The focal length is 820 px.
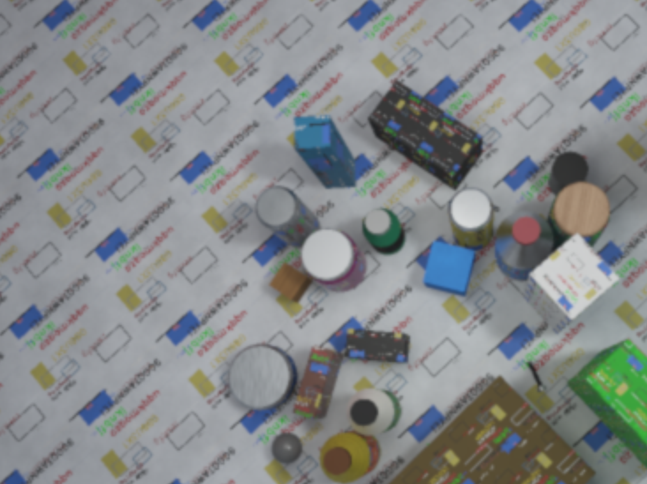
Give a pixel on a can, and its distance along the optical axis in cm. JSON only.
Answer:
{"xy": [285, 216], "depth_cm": 98.7}

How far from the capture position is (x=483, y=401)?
38.19 inches

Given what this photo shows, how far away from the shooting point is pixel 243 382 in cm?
106.1

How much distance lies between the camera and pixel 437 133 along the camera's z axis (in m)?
1.03

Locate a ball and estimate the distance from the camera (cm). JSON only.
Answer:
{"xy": [287, 447], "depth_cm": 103.0}

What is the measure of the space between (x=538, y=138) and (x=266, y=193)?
0.37 m

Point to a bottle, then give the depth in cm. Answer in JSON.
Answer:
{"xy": [349, 456], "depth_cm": 90.0}

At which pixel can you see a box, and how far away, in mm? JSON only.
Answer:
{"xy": [324, 151], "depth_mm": 958}

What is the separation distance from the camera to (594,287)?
0.84 m

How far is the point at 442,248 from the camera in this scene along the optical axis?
3.357ft

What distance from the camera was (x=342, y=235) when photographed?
1000 millimetres

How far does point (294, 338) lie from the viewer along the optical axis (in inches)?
43.08

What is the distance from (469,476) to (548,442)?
0.10 m

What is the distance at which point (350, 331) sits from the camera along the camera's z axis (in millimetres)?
1031

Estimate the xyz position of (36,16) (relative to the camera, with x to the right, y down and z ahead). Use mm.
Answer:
(-409, -322, 1258)

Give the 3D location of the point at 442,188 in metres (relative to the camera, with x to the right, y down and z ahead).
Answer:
(0.159, -0.072, 1.092)
